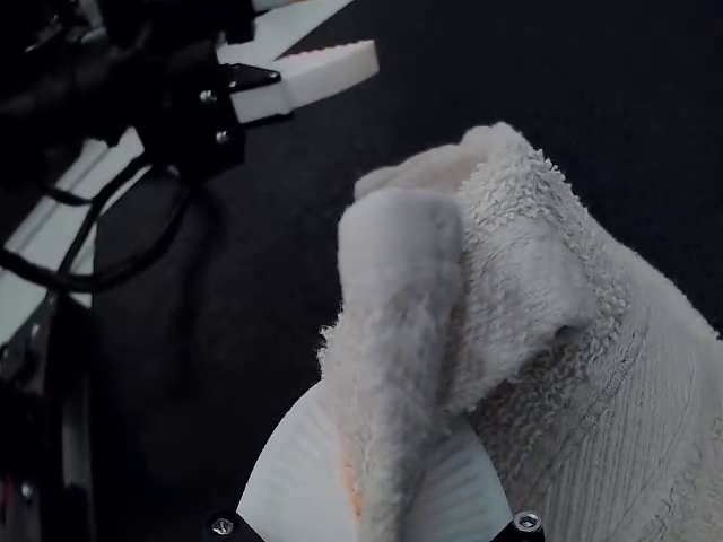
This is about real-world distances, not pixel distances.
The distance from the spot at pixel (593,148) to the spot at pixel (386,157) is 0.121 meters.
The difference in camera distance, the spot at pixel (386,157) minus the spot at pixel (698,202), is 0.124 meters.
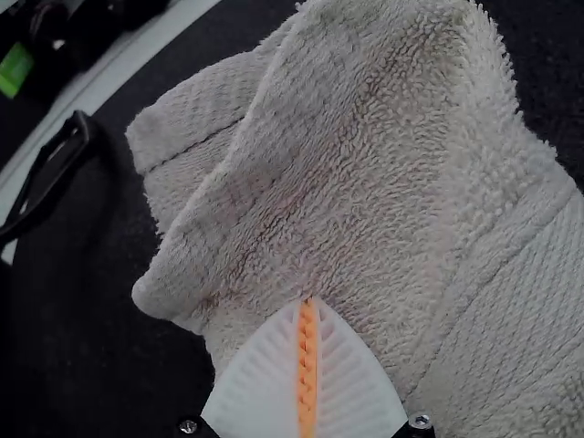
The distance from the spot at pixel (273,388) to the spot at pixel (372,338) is 0.030 meters.
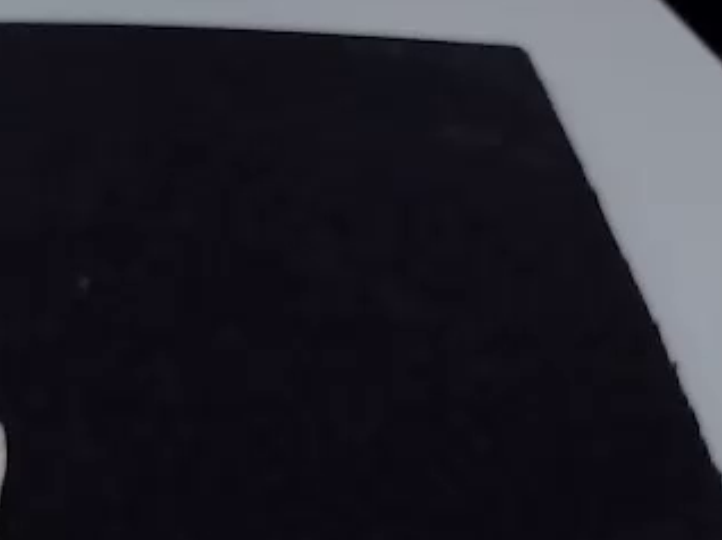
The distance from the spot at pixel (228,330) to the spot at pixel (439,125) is 0.270 meters.
